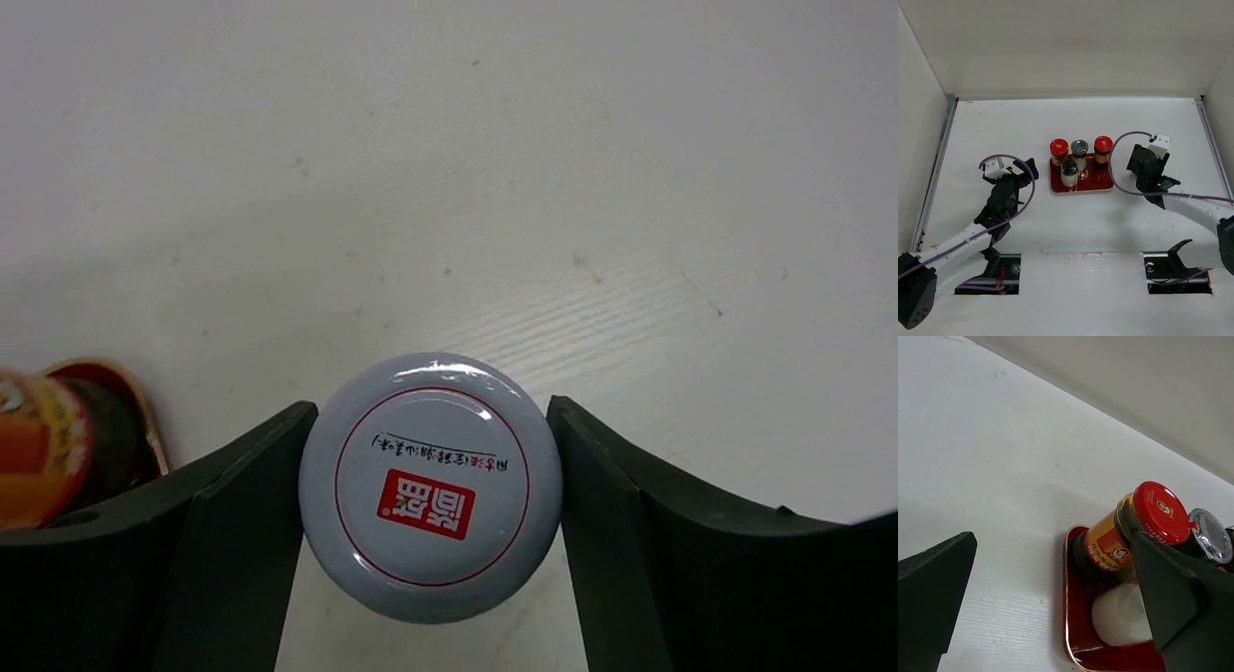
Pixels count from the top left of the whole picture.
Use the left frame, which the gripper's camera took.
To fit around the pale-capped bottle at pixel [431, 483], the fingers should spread 6 cm.
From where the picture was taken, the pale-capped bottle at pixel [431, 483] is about 12 cm away.
